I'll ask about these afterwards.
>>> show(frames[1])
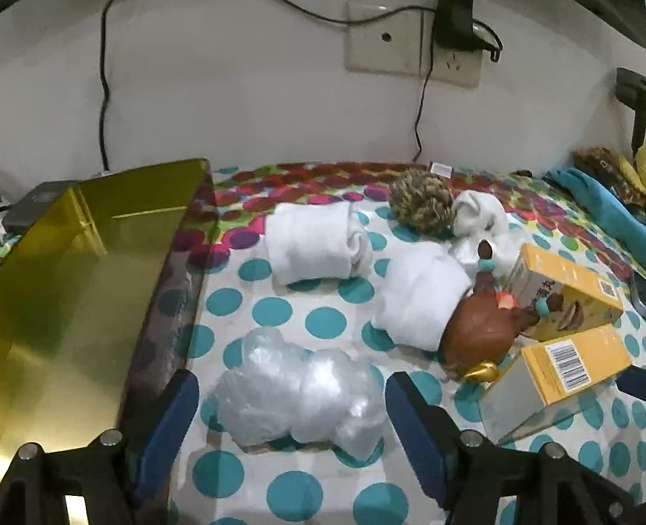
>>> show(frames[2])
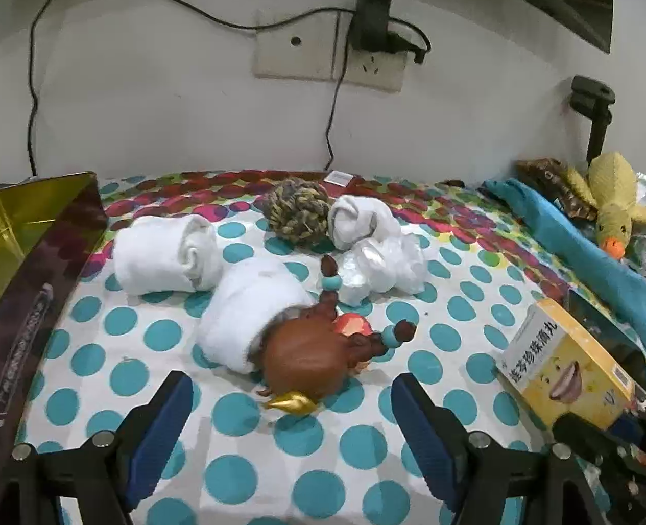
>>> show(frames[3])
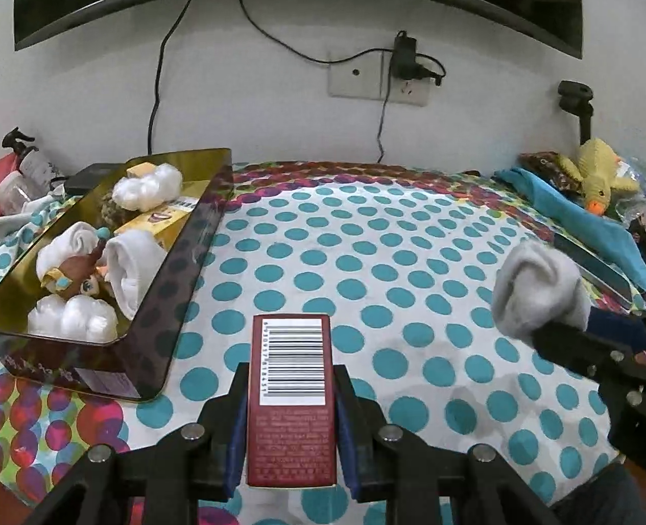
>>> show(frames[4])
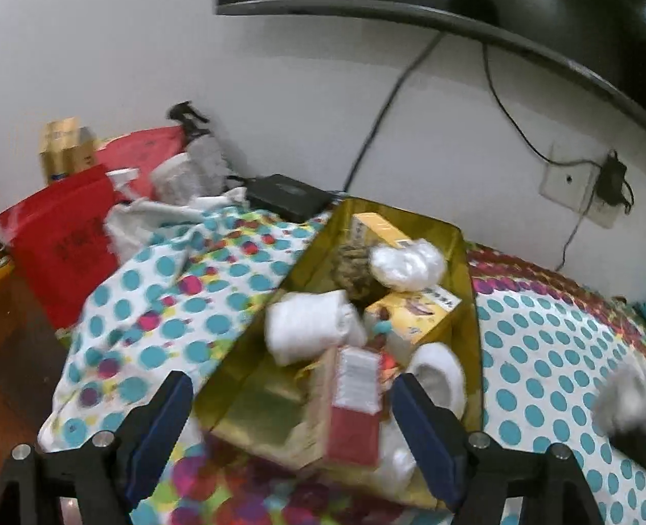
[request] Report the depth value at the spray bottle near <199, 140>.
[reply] 0.455 m
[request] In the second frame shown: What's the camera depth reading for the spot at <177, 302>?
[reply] 0.189 m
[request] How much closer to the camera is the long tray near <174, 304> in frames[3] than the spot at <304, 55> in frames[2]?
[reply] 0.096 m
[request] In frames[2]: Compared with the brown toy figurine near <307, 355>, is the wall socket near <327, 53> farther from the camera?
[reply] Yes
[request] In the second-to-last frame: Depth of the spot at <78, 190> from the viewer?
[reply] 0.378 m
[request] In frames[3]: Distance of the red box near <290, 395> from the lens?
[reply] 0.094 m
